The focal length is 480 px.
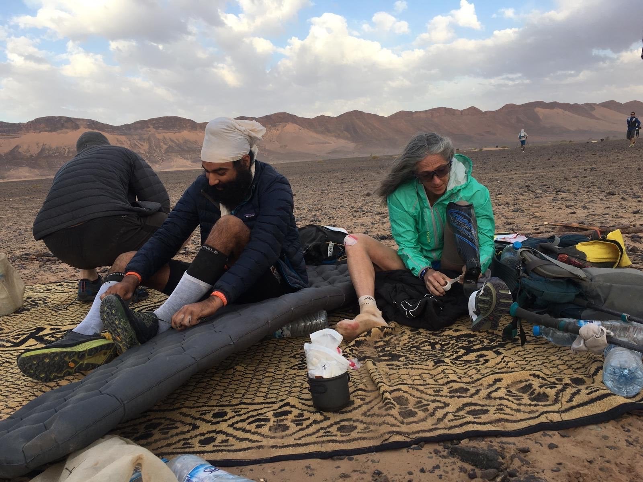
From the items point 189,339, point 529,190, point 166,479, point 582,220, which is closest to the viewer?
point 166,479

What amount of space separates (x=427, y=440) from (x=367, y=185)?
13.8 meters

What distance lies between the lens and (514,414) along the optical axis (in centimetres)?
206

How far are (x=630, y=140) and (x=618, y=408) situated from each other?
2795cm

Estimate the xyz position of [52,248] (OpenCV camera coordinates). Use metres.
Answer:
(-2.22, 0.06, 3.96)

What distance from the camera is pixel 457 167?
337 cm

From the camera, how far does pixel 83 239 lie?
3.86 m

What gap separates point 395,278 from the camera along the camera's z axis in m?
3.49

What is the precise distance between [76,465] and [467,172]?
112 inches

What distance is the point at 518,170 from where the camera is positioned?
1684 cm

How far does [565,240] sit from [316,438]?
2772 millimetres

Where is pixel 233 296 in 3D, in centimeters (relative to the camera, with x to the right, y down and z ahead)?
(-50, 32, 275)

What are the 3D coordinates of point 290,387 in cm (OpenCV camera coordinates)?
(-16, 77, 254)

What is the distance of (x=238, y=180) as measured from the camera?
3047mm

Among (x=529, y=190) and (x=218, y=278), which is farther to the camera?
(x=529, y=190)

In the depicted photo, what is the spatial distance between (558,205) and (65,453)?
7.90m

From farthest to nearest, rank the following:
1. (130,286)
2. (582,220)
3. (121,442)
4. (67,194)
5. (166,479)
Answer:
(582,220) > (67,194) > (130,286) > (121,442) > (166,479)

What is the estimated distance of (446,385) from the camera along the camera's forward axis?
236 cm

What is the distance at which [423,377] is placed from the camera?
97.0 inches

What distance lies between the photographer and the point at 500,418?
2041 mm

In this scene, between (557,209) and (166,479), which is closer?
(166,479)

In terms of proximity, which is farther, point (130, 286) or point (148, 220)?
point (148, 220)

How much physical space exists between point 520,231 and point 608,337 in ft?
13.4
